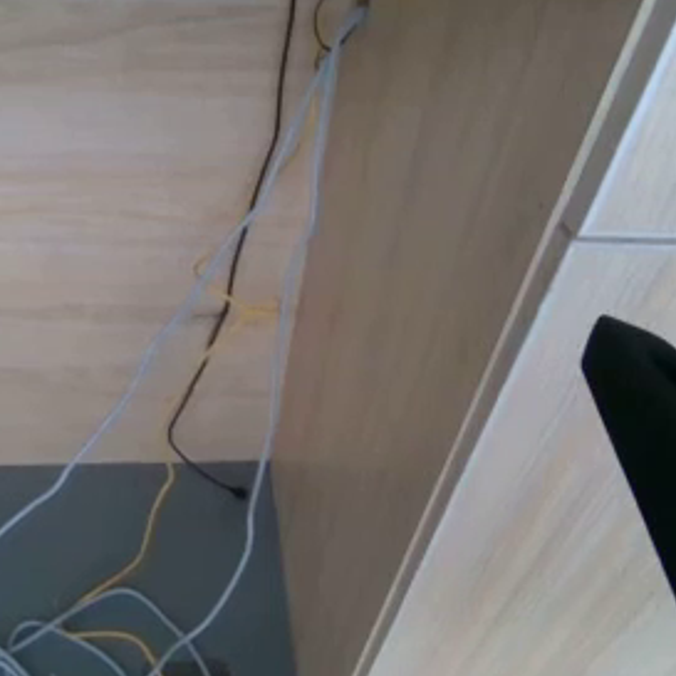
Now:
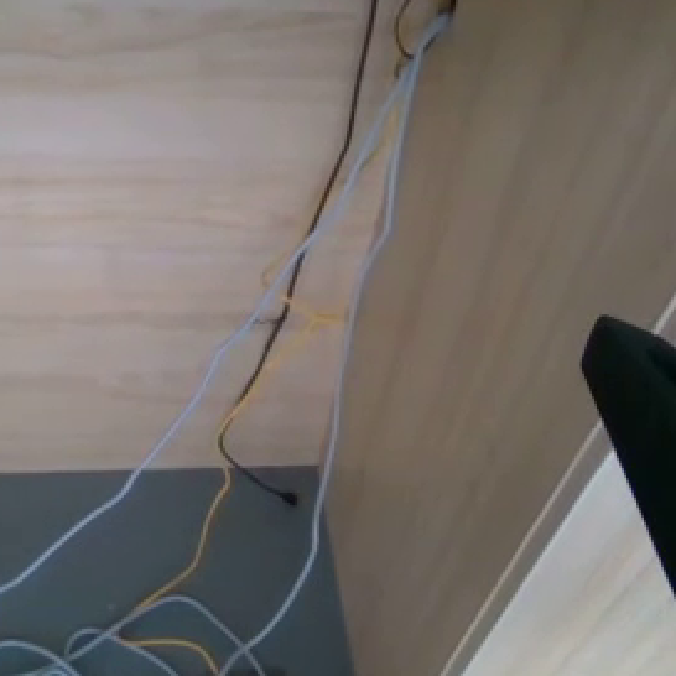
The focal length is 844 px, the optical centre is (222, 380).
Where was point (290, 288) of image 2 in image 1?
[230, 282]
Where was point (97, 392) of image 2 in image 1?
[45, 385]
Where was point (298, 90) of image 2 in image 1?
[225, 83]
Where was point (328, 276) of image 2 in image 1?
[267, 269]
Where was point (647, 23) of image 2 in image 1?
[509, 9]
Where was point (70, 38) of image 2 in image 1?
out of view
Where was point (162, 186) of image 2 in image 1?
[96, 179]
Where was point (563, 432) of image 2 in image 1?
[445, 421]
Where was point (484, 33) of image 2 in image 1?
[392, 24]
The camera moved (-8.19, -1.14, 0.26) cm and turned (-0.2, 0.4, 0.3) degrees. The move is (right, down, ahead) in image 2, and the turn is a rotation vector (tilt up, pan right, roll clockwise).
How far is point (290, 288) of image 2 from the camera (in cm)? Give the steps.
Match in image 1: (230, 282)
Lens distortion: small
Corrected for the turn = (230, 282) rotated by (0.2, -0.4, -0.3) degrees = (224, 279)
Parallax in x = 224 - 290 = -66 px
Pixels from centre = 224 - 222 = 2 px
Depth = (focal length · move right - pixels from centre · move ahead) / parallax = (844 · (-8.19) - 2 · 0.26) / (-66) = (-6912.36 - 0.52) / (-66) = -6912.88 / (-66) = 104.7 cm
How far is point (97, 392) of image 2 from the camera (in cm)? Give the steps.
Match in image 1: (45, 385)
Lens distortion: small
Corrected for the turn = (45, 385) rotated by (0.2, -0.4, -0.3) degrees = (39, 383)
Parallax in x = 39 - 97 = -58 px
Pixels from centre = 39 - 222 = -183 px
Depth = (focal length · move right - pixels from centre · move ahead) / parallax = (844 · (-8.19) - (-183) · 0.26) / (-58) = (-6912.36 - (-47.58)) / (-58) = -6864.78 / (-58) = 118.4 cm
